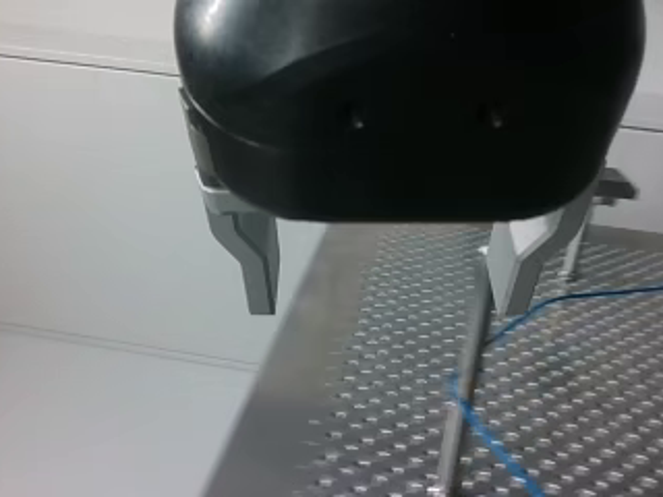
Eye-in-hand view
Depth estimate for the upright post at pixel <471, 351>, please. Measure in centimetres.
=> Around 30.9 cm.
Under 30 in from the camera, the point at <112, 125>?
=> Nope.
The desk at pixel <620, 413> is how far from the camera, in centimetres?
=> Around 43.5 cm.
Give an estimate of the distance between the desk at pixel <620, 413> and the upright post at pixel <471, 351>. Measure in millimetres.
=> Around 193 mm.
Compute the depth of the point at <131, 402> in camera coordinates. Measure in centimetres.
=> Around 141.9 cm.
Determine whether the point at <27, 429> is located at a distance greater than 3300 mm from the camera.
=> Nope.
